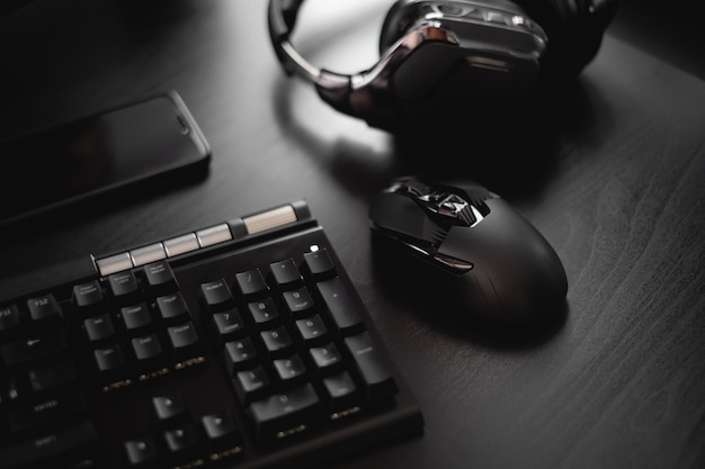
How much farther off is pixel (329, 201) than the keyboard key @ (47, 411)? Roughly is fine.
by 17 centimetres

Any idea how far the keyboard key @ (47, 411) is from the black computer mouse @ (469, 250)? Roughly is fine.
Estimated: 24 centimetres.

please estimate depth for the black computer mouse @ (469, 250)
Roughly is fine.
Close to 74 centimetres.

Pixel (581, 269) is how far from the camera? Roughly is fine.
That's 78 centimetres.

